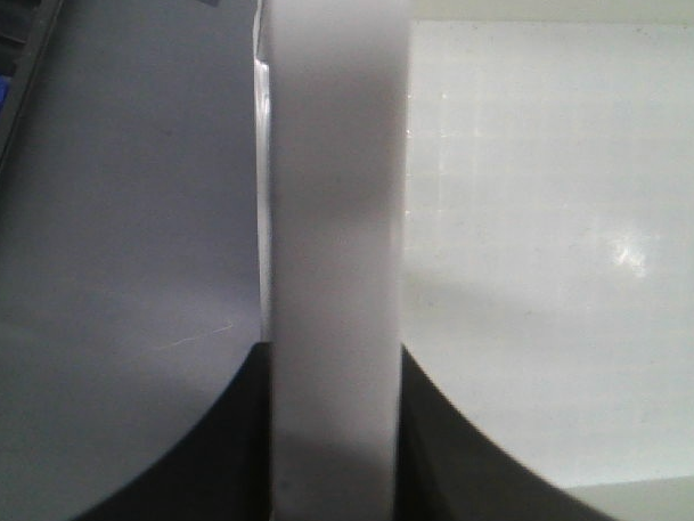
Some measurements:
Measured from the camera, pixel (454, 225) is 29.6 cm away.
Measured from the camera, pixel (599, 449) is 32.0 cm away.
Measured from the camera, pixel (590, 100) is 29.8 cm away.
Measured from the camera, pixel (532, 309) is 30.6 cm away.
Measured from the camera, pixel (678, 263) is 31.7 cm away.
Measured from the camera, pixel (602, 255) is 31.0 cm away.
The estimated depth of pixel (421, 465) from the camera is 7.6 cm.
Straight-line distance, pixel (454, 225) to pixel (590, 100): 9.6 cm.
